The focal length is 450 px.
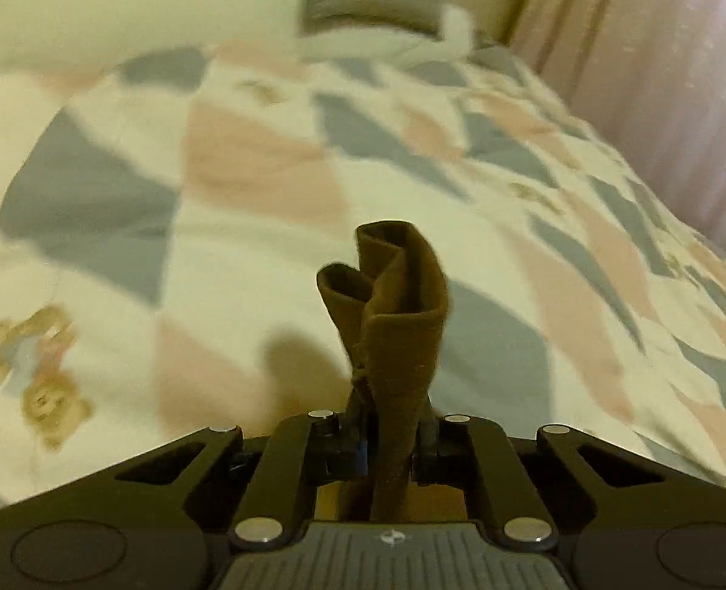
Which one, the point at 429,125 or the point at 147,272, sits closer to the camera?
the point at 147,272

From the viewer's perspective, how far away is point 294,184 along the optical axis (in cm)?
33.4

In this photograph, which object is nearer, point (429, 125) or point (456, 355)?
point (456, 355)

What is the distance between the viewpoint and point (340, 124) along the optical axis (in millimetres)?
422

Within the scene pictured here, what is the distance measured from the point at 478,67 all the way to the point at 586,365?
0.77 m

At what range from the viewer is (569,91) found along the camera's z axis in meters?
1.45

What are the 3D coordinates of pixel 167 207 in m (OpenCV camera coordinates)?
(-0.136, -0.060, 0.290)

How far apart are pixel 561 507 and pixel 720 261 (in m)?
0.99

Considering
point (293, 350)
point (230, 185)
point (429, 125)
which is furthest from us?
point (429, 125)

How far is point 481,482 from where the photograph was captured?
0.07 m

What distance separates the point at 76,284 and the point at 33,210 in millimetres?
68

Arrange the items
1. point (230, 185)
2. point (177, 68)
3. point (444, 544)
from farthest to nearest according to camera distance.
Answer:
1. point (177, 68)
2. point (230, 185)
3. point (444, 544)

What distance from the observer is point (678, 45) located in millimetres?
1104

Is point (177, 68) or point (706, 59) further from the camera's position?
point (706, 59)

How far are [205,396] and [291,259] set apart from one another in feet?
0.37

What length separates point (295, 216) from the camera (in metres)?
0.31

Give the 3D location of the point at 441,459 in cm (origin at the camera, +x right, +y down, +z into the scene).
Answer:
(1.7, 3.6, 9.5)

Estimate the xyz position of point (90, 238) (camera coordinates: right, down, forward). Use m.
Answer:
(-0.166, -0.034, 0.239)

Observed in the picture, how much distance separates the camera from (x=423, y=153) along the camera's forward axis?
47.0 centimetres

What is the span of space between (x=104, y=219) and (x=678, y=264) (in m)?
0.80

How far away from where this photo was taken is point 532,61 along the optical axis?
1.47 meters

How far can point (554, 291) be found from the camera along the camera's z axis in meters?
0.34

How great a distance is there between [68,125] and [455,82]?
64.7 cm
